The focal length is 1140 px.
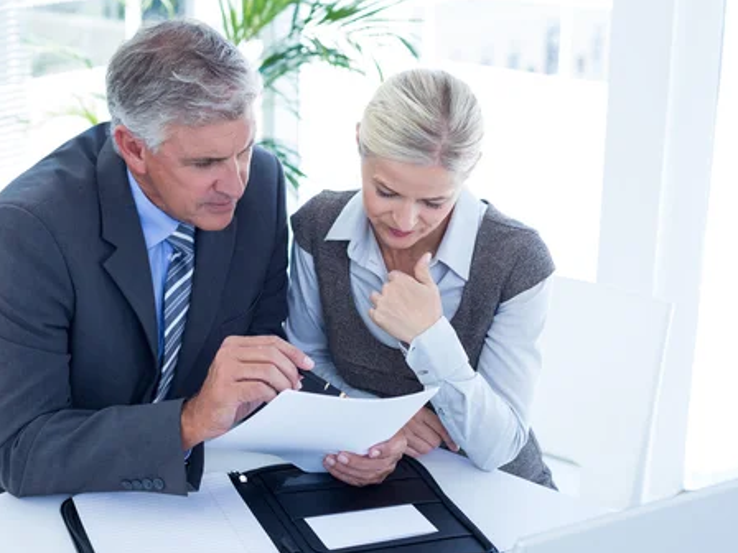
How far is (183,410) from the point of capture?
5.24 ft

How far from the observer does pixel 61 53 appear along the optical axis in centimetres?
308

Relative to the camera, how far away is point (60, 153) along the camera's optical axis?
5.99ft

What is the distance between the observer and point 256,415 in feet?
4.70

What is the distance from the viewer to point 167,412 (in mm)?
1578

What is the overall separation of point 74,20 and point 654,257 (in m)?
1.68

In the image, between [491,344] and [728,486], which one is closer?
[728,486]

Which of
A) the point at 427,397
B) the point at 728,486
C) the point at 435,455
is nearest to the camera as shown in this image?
the point at 728,486

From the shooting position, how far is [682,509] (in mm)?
1048

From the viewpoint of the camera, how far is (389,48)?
3542mm

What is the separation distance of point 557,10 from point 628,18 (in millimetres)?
294

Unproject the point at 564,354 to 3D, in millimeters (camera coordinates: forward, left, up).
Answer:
(2105, -358, -144)

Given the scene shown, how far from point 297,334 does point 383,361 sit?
0.56ft

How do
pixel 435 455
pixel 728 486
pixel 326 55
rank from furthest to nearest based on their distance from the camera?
pixel 326 55, pixel 435 455, pixel 728 486

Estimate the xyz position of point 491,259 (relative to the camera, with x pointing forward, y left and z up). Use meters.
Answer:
(1.94, -0.21, 0.03)

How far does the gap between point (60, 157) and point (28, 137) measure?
1.31m

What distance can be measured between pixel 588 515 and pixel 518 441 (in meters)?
0.25

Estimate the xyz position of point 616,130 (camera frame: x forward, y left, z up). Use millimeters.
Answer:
(2972, -639, 376)

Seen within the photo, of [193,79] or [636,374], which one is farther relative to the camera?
[636,374]

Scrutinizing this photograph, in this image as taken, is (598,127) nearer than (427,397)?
No

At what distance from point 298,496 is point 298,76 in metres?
2.34

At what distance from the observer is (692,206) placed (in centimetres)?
296

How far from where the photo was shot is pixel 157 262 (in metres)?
1.82
